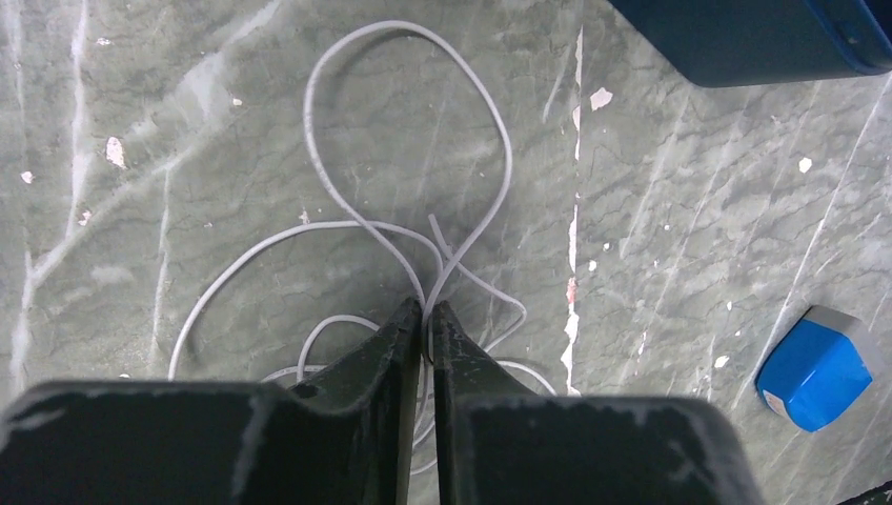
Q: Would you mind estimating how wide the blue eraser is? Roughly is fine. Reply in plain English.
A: About 6 cm, judging by the image.
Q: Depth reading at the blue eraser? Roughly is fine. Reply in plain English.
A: Estimated at 20 cm.
